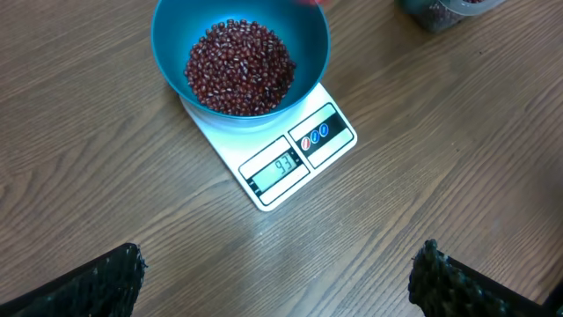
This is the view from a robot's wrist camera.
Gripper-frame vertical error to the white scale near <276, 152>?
The gripper should go 2.6 inches down.
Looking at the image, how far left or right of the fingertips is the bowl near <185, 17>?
For the bowl near <185, 17>: 4.0 inches left.
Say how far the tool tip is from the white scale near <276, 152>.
It's 9.4 inches.
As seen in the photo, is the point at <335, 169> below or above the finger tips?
In the photo, the point at <335, 169> is above the finger tips.
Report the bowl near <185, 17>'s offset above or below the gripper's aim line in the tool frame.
It's 2.9 inches up in the gripper's frame.
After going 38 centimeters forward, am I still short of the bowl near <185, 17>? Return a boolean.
false
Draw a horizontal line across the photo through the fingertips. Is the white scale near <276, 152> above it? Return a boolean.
True.
